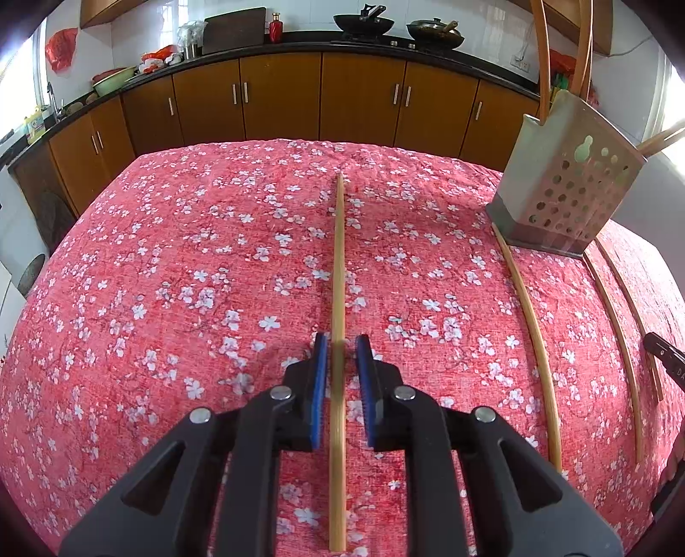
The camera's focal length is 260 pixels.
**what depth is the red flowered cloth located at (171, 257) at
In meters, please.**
Approximately 0.16 meters.

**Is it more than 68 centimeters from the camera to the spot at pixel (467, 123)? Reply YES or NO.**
YES.

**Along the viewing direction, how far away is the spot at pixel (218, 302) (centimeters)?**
It's about 14 centimeters away.

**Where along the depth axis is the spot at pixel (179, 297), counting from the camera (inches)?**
The camera is 6 inches from the spot at pixel (179, 297).

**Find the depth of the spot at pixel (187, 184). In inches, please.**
The spot at pixel (187, 184) sits about 9 inches away.

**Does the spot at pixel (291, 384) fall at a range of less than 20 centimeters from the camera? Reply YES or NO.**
YES.

